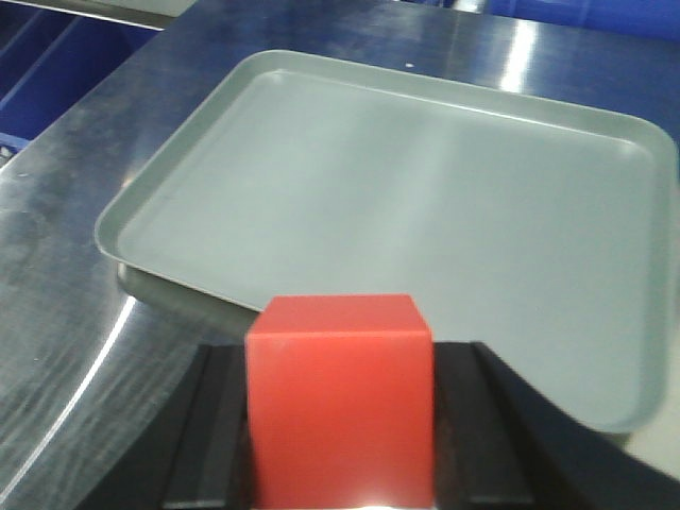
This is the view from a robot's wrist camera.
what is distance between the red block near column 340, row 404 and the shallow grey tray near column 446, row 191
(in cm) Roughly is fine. I'd say 28 cm.
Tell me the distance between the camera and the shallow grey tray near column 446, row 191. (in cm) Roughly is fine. Approximately 35 cm.
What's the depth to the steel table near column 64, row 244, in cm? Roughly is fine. That's 34 cm.
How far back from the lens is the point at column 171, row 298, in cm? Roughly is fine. Close to 31 cm.
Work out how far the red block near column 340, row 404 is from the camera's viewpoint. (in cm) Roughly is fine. Approximately 9 cm.
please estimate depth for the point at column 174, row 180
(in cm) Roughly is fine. Close to 37 cm.
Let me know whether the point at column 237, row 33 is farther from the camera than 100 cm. No.
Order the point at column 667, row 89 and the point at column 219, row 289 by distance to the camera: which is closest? The nearer one is the point at column 219, row 289.
